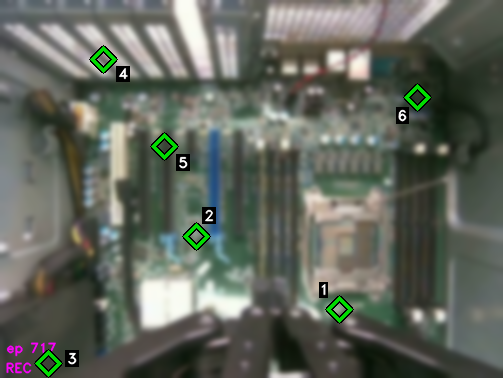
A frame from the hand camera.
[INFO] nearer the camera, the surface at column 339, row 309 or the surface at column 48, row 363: The surface at column 48, row 363
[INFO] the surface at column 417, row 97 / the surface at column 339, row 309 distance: 0.204 m
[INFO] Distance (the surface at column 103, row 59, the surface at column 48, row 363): 0.205 m
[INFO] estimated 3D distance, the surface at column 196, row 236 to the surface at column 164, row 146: 0.083 m
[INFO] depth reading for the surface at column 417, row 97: 0.278 m
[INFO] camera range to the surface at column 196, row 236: 0.273 m
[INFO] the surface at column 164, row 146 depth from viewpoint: 0.262 m
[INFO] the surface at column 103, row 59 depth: 0.220 m
